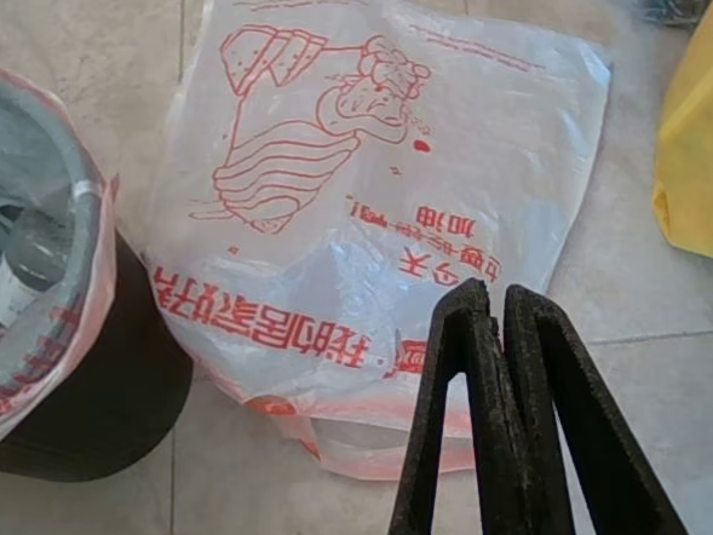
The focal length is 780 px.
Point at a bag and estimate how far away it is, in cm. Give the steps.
Position in the image: (384, 127)
Edge pixels: (158, 175), (547, 279)
Apparent size = √((547 − 158)² + (279 − 175)²) = 403 px
True size ≈ 35.5 cm
Distance from the camera = focal length × true size / apparent size = 780 × 35.5 / 403 = 68.7 cm
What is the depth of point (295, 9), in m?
0.736
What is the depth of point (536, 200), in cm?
65.9
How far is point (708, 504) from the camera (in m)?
0.628
